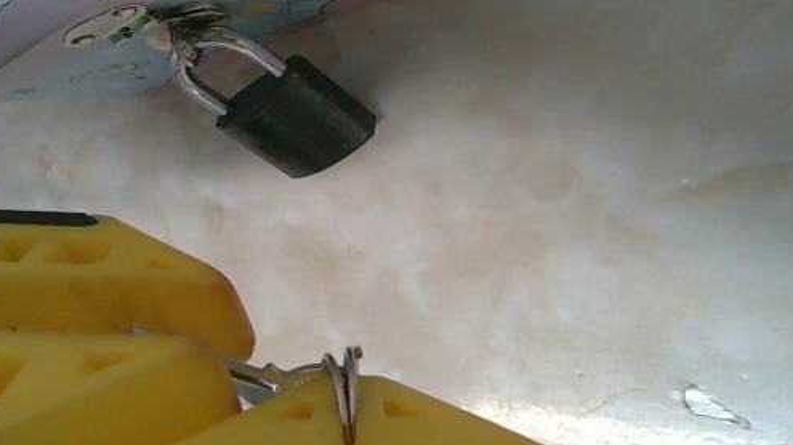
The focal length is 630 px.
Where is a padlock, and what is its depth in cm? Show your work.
Location: (295, 117)
Edges: (176, 35), (349, 153)
Size in pixels = sqrt((349 - 176)^2 + (153 - 35)^2) = 209 px
Physical size ≈ 5.2 cm
Depth = focal length * physical size / size in pixels = 630 * 5.2 / 209 = 15.7 cm
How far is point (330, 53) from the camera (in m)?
0.174
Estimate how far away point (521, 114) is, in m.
0.144
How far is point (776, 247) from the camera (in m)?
0.118
